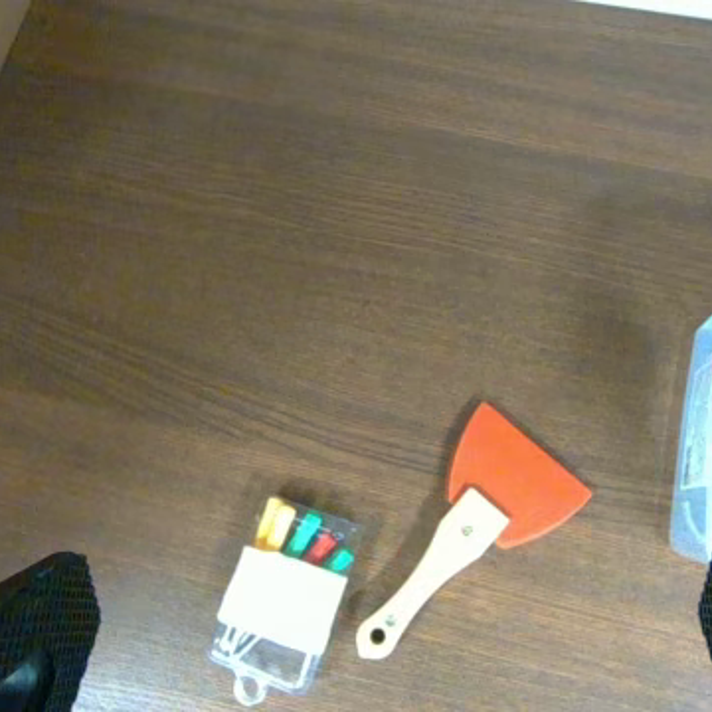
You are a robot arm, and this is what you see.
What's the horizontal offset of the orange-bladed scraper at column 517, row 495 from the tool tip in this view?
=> Around 3.0 inches right.
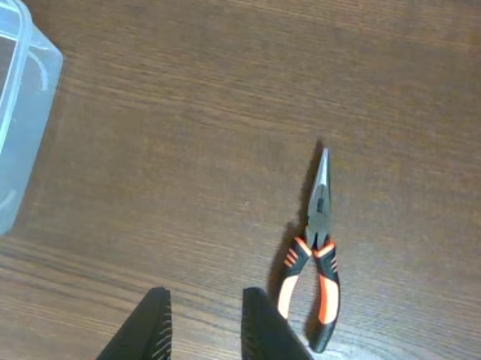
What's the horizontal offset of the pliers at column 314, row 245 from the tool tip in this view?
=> Around 3.6 inches right.
